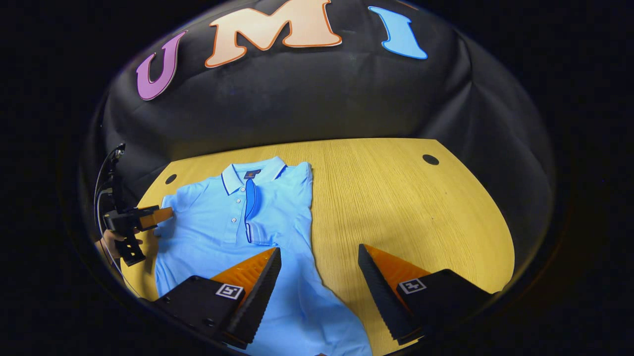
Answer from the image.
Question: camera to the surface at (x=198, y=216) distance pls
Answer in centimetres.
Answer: 27.3 cm

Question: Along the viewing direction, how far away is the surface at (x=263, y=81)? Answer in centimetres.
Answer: 31.4 cm

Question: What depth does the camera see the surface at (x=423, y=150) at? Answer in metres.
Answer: 0.416 m

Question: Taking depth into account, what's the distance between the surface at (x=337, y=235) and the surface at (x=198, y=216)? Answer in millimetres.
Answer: 301 mm

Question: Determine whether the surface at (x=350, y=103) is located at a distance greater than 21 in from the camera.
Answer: no

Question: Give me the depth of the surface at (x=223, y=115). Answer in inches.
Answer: 14.6 in

